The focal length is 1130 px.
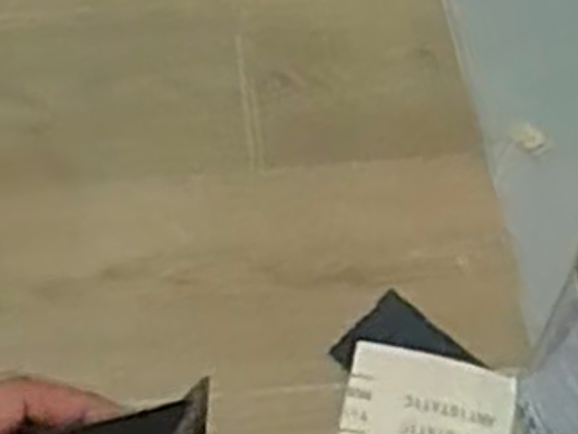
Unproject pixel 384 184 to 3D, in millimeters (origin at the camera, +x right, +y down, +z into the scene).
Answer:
(82, -28, 977)

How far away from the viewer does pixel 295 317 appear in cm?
89.5

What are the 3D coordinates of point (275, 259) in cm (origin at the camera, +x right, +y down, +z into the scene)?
(-1.1, 3.4, 91.9)

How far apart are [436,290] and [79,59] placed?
0.41 m

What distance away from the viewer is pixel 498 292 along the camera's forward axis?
36.68 inches

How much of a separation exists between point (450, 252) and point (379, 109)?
0.520 feet

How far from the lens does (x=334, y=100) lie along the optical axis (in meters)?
1.04

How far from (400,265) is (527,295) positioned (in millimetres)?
104

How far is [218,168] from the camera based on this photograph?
98.7cm

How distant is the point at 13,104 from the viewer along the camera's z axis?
1.03m

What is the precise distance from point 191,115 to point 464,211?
26.0 centimetres

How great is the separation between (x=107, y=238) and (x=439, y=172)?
289 mm

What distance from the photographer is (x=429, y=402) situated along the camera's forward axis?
0.85 m

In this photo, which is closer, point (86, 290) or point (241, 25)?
point (86, 290)

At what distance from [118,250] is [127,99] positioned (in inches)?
7.11

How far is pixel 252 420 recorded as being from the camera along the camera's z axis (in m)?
0.84

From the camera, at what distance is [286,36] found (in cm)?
109.0

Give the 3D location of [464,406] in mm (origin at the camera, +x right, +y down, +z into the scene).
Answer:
(129, 138, 848)

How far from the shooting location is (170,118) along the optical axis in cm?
103.0
